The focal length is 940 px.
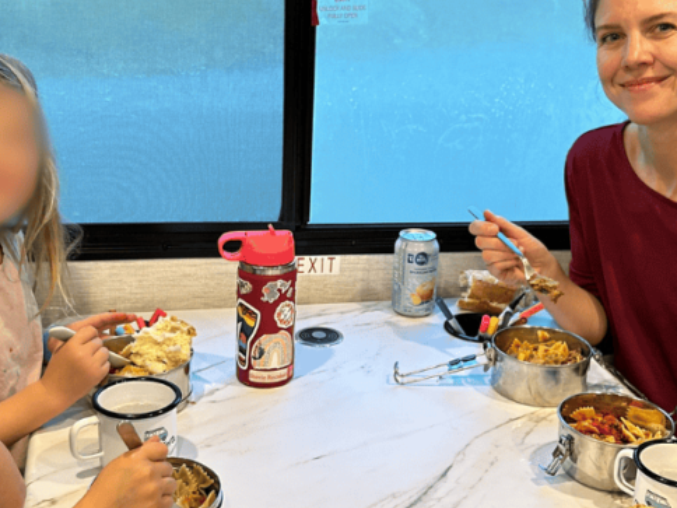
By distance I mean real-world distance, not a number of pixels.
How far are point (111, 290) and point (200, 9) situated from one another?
0.58m

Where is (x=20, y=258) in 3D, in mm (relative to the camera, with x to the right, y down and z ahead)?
(-500, 7, 1503)

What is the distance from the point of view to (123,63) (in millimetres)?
1836

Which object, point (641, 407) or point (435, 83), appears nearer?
point (641, 407)

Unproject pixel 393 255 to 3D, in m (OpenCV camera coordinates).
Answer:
(0.11, 0.00, 1.92)

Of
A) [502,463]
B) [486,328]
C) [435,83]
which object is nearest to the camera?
[502,463]

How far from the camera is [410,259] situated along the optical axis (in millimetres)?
1788

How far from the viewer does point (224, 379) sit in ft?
4.96

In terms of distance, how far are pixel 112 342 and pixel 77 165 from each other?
1.86 ft

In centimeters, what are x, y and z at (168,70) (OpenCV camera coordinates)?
(-33, -36, 186)

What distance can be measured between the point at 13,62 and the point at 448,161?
97 cm

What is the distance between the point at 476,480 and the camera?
1225 mm

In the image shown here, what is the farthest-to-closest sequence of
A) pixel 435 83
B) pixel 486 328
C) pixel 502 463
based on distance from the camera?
1. pixel 435 83
2. pixel 486 328
3. pixel 502 463

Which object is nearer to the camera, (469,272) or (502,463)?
(502,463)

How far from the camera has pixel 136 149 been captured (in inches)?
74.4

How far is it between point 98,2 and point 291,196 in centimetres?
53

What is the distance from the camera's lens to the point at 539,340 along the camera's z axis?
1510 millimetres

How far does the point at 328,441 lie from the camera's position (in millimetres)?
1323

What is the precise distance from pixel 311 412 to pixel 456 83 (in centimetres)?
89

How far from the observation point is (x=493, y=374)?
147 cm

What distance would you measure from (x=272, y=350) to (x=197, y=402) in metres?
0.14

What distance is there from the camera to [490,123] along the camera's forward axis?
6.71ft
